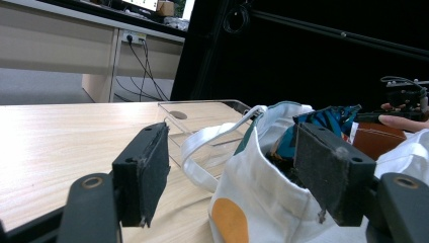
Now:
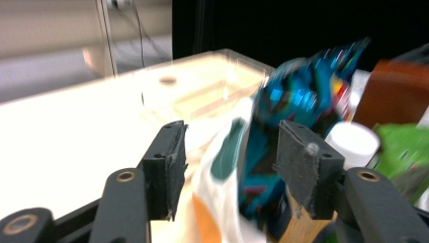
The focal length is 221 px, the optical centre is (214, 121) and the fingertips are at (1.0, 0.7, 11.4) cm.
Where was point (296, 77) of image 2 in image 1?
[315, 118]
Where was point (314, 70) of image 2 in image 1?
[326, 116]
